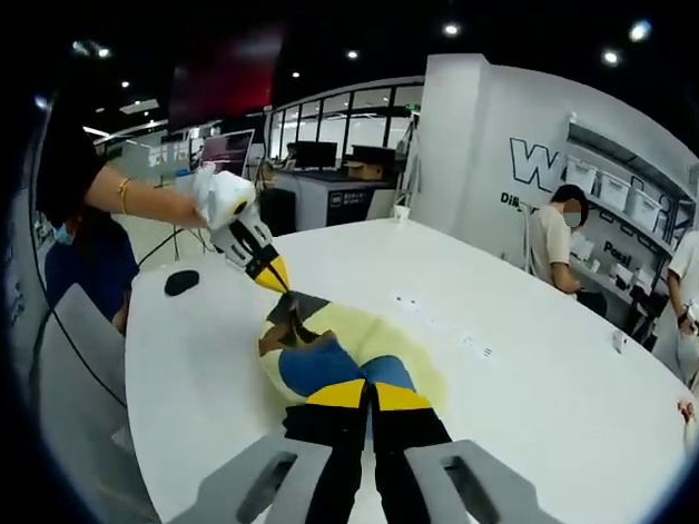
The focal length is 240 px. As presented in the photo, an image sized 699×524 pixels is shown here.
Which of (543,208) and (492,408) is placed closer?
(492,408)

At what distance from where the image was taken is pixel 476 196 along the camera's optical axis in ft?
7.583

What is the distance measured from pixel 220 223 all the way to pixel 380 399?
0.270 metres

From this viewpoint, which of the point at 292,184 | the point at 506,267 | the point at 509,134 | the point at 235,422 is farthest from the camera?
the point at 292,184

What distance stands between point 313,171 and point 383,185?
0.947m

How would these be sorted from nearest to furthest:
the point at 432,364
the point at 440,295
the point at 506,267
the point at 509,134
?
the point at 432,364, the point at 440,295, the point at 506,267, the point at 509,134

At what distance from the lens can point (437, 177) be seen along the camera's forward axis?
237.2 cm

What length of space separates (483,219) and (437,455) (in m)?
2.771

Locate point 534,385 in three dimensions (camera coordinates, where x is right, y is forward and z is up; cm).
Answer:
(34.6, 29.2, -22.8)

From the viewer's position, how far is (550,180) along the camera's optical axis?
1.652m

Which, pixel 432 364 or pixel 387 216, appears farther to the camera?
pixel 387 216

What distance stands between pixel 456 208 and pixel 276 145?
5008 millimetres

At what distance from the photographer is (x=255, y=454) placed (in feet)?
0.152

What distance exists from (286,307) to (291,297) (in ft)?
0.067

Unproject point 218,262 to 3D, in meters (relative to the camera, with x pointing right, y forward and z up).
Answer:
(-0.377, 0.605, 0.004)

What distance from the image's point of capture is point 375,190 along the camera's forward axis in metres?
2.538

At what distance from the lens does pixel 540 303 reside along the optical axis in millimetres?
562

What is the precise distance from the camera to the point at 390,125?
11.287 ft

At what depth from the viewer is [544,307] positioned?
537mm

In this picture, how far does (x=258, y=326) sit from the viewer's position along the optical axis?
405 mm

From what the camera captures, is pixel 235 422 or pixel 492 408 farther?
pixel 492 408

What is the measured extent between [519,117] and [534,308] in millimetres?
2426

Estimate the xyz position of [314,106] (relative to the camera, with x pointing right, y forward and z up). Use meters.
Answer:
(-0.860, 4.595, 3.652)
